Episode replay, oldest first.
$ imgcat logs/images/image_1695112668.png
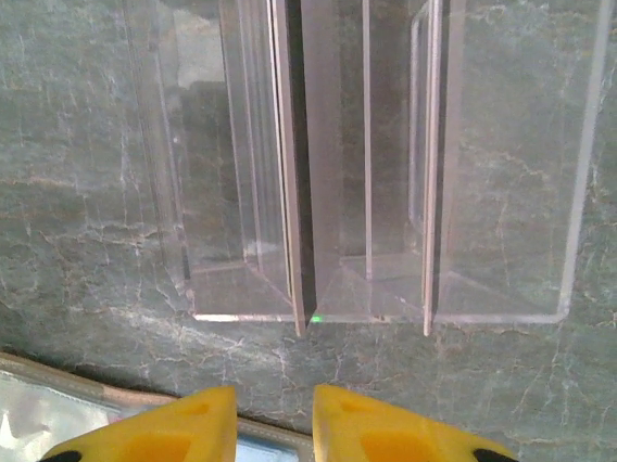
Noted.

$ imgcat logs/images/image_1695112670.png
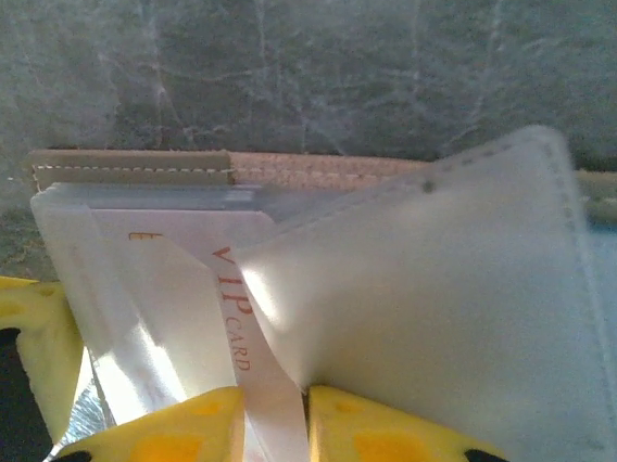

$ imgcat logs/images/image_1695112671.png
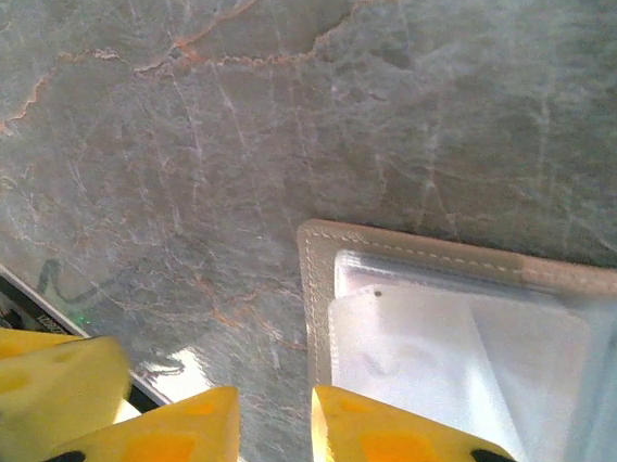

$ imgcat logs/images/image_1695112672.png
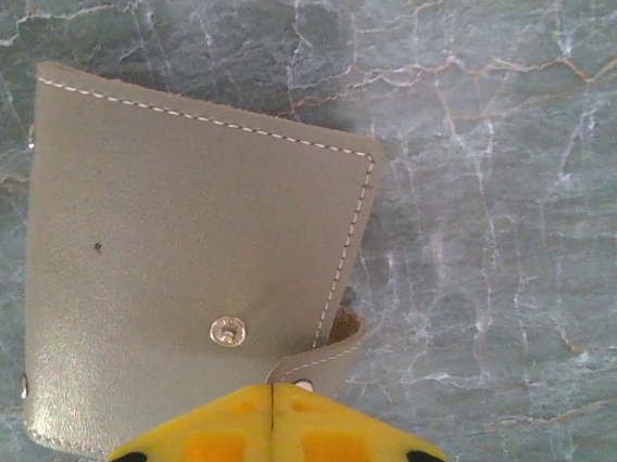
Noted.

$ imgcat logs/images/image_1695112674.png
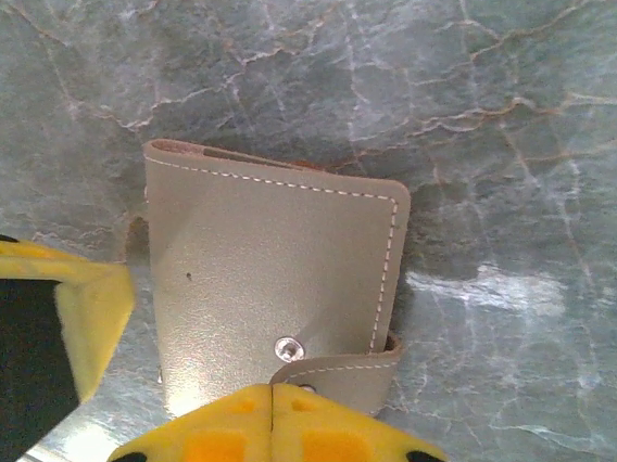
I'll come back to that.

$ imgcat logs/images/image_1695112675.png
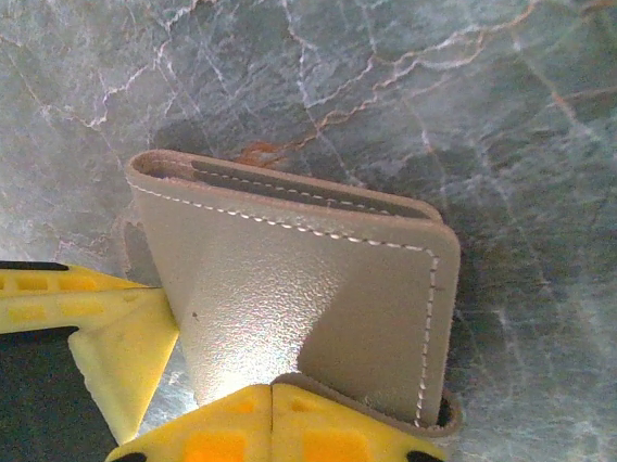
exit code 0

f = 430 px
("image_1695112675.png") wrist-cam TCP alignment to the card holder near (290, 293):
right 0 centimeters, up 3 centimeters
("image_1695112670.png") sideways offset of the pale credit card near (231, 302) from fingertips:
left 1 centimeter
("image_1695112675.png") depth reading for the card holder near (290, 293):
8 centimeters
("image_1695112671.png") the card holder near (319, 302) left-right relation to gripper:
right
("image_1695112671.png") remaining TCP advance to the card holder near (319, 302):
5 centimeters
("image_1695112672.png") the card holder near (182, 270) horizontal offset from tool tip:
left 2 centimeters
